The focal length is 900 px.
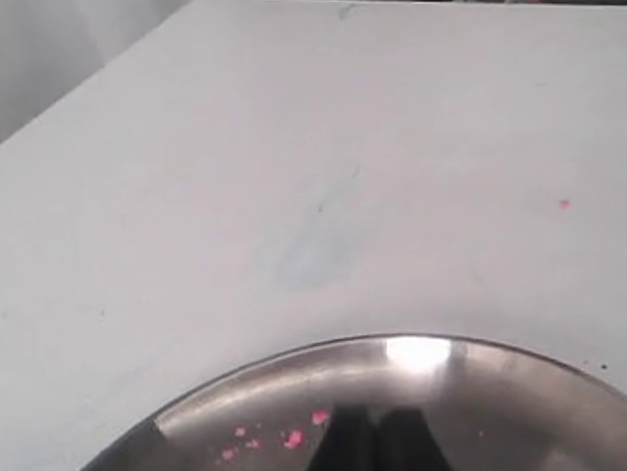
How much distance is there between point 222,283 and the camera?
1.520 ft

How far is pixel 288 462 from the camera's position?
1.164ft

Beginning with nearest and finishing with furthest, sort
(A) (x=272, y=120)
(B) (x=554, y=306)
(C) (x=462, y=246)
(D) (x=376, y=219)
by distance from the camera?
1. (B) (x=554, y=306)
2. (C) (x=462, y=246)
3. (D) (x=376, y=219)
4. (A) (x=272, y=120)

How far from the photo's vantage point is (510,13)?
65.8 cm

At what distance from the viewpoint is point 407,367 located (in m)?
0.37

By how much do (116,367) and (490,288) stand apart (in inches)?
7.00

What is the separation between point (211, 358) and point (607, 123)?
0.27 m

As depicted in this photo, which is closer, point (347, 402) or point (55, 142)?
point (347, 402)

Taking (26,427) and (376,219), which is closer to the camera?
(26,427)

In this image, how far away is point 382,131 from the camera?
0.56m

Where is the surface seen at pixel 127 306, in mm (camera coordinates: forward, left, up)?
(461, 93, -36)

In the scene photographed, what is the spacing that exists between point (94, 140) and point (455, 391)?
0.35 m

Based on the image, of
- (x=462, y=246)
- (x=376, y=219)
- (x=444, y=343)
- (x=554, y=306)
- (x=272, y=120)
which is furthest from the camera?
(x=272, y=120)

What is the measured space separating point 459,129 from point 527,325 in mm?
181

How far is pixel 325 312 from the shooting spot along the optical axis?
16.87 inches

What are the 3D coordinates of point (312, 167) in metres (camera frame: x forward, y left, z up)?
(0.537, 0.000, 0.040)

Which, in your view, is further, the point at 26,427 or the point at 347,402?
the point at 26,427

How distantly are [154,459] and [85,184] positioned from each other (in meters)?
0.26

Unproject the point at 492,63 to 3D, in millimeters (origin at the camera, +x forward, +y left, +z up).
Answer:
(601, -120, 116)

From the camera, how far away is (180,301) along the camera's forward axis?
0.46 m

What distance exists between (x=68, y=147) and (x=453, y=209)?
0.924ft

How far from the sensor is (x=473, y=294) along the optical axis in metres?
0.42

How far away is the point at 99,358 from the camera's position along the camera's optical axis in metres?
0.43
